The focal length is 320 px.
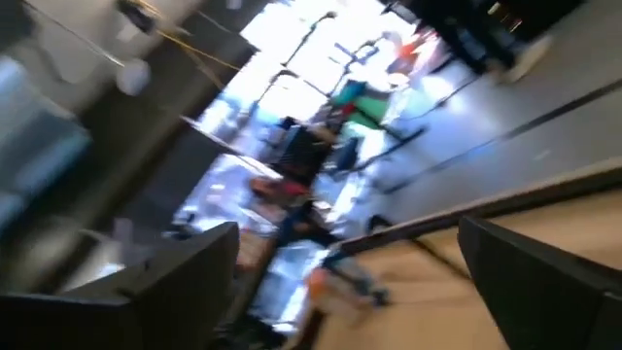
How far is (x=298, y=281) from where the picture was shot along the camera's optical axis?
357.5 cm

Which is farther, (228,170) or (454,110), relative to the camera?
(228,170)

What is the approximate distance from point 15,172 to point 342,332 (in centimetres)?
343.7

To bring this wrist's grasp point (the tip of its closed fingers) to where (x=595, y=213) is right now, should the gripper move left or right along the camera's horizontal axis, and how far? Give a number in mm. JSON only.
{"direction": "right", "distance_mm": 297}

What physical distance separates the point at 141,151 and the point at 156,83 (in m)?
0.846

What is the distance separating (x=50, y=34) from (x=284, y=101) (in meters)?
2.279

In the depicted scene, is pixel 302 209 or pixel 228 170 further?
pixel 228 170

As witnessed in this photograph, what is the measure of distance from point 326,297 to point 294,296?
3.093 m

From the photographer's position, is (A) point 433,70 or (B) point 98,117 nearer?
(B) point 98,117

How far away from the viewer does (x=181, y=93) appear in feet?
12.217

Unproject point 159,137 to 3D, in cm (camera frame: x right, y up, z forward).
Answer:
(-177.2, 42.7, 353.4)

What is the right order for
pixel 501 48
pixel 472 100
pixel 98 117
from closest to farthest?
1. pixel 501 48
2. pixel 472 100
3. pixel 98 117

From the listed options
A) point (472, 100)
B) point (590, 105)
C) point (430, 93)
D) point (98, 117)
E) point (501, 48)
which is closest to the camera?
point (590, 105)

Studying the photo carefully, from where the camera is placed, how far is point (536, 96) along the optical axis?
206.9 cm

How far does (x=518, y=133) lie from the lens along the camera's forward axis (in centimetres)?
202.6

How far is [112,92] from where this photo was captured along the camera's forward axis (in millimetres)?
3556

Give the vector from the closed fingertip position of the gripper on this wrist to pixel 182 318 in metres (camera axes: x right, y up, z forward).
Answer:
(-0.042, -0.015, -0.036)

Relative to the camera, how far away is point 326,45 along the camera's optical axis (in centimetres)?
404.7

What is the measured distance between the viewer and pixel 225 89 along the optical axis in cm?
378.1

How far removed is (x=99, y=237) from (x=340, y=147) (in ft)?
9.242

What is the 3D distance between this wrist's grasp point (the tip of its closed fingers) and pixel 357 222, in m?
3.551

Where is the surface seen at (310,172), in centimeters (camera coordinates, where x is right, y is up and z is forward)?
(-6.1, 2.6, 280.7)

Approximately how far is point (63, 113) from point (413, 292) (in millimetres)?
3543

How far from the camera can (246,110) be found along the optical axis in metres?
3.851

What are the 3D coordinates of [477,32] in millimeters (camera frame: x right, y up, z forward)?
(1315, 1174, 2572)

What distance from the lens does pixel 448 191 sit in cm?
237.4

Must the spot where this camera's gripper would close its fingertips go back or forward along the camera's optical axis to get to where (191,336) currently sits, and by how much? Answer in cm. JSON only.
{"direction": "back", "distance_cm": 3.1}
